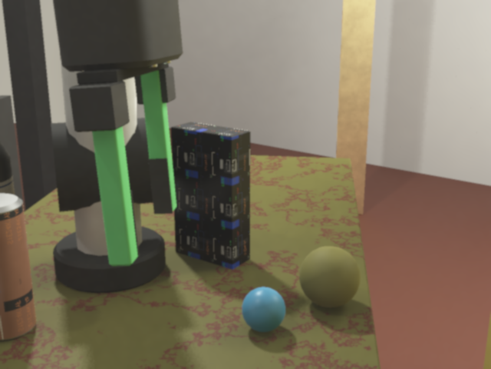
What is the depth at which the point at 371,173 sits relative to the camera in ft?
12.386

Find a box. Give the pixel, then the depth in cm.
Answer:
[212, 193], 73.0 cm

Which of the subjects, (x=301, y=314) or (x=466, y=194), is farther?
(x=466, y=194)

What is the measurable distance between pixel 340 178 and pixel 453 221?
6.807ft

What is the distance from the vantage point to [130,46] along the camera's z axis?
0.317 meters

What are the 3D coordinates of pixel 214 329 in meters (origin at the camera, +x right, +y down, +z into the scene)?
(-0.031, 0.143, 0.611)

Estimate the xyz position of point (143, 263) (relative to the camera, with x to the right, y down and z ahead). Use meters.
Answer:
(-0.115, 0.088, 0.691)

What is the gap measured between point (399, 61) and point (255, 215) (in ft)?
9.906

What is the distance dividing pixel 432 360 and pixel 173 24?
172.7 centimetres

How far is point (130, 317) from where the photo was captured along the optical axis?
2.081 ft

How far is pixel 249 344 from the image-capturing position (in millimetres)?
586

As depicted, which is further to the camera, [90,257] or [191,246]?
[191,246]

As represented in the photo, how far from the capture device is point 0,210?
553 millimetres

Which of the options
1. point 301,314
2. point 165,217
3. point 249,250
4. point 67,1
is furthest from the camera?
point 165,217

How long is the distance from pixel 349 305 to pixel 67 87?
371 mm

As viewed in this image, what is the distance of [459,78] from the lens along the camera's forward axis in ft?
11.477

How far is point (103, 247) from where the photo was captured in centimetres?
69.4

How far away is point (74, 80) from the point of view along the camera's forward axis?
0.620 metres
